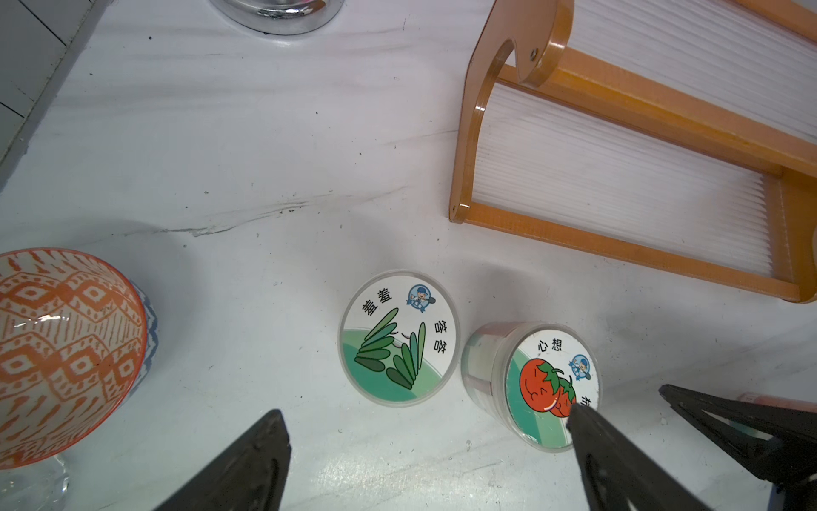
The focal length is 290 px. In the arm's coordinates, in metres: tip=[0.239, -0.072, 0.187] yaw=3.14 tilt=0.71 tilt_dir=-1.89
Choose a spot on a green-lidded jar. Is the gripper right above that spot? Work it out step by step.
Green-lidded jar: at (398, 336)
Going straight down, the gripper lands at: (385, 372)
Offset right in the image ≈ 0.008 m
Offset up in the image ≈ 0.021 m
Image right, in the arm's axes = (cos(yaw), sin(yaw)) = (cos(3.14), sin(3.14)) = (-1.000, 0.002)
Image up, in the arm's axes = (-sin(yaw), cos(yaw)) = (-0.002, -1.000)
Move = offset right * image right + offset up * image up = 0.008 * (-1.000, 0.002) + 0.021 * (-0.002, -1.000) = (-0.008, -0.021) m
Goal = tip + move = (0.239, -0.072) + (-0.008, -0.021) = (0.231, -0.093) m
Distance to move = sqrt((-0.008)^2 + (-0.021)^2) = 0.022 m
Lined up (within 0.02 m)? 0.022 >= 0.02, so no
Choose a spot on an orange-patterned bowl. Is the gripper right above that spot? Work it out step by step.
Orange-patterned bowl: at (83, 375)
Going straight down, the gripper lands at: (385, 372)
Offset right in the image ≈ -0.161 m
Offset up in the image ≈ 0.004 m
Image right, in the arm's axes = (cos(yaw), sin(yaw)) = (cos(3.14), sin(3.14)) = (-1.000, 0.002)
Image up, in the arm's axes = (-sin(yaw), cos(yaw)) = (-0.002, -1.000)
Move = offset right * image right + offset up * image up = -0.161 * (-1.000, 0.002) + 0.004 * (-0.002, -1.000) = (0.161, -0.004) m
Goal = tip + move = (0.239, -0.072) + (0.161, -0.004) = (0.400, -0.076) m
Distance to move = sqrt(0.161^2 + (-0.004)^2) = 0.161 m
Lined up (within 0.02 m)? 0.161 >= 0.02, so no
